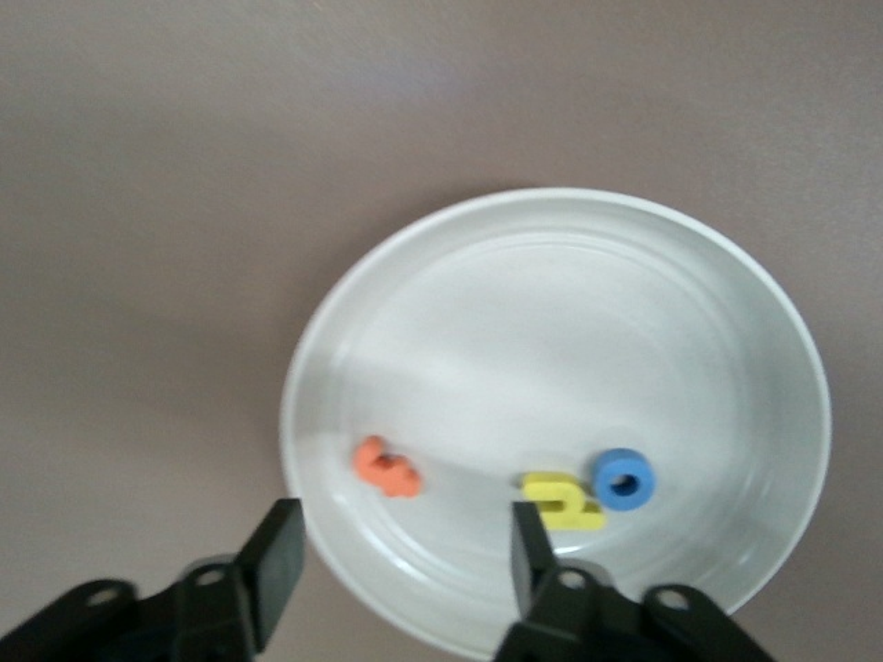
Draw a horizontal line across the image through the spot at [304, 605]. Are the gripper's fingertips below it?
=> No
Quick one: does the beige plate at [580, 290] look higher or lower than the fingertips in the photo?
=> Higher
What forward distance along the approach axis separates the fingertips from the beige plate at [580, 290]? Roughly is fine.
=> 0.04 m
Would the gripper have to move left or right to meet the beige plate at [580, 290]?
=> Right
